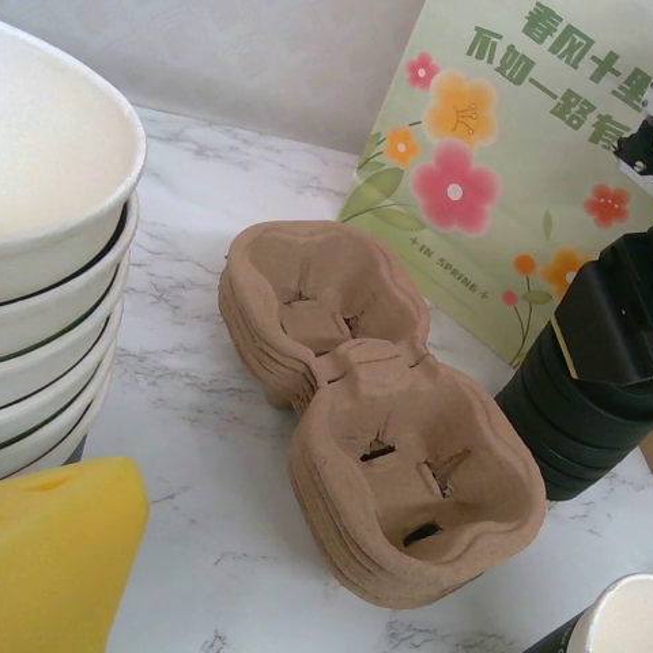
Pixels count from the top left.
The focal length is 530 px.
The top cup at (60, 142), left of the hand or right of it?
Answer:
It's left for the top cup at (60, 142).
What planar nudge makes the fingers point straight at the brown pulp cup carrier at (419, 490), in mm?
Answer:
3 millimetres right and 138 millimetres down, roughly.
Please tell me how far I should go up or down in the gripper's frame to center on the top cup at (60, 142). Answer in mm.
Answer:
It's 46 millimetres up in the gripper's frame.
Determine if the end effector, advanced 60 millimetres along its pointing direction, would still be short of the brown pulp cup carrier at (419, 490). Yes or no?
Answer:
yes
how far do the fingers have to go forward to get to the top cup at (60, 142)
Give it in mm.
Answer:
I'd say 72 millimetres.
